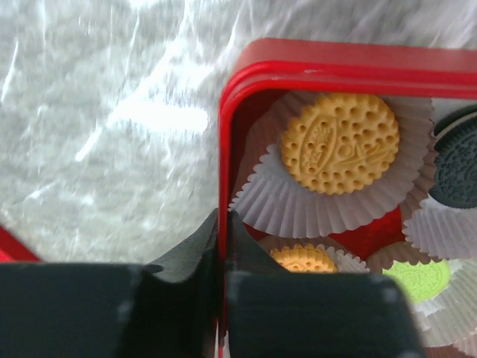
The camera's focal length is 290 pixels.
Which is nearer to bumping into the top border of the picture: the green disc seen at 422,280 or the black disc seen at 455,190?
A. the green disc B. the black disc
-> B
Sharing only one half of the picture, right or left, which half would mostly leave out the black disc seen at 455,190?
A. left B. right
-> A
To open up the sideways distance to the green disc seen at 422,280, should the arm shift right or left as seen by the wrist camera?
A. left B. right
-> A
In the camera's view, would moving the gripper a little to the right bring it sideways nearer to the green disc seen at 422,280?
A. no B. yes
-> B
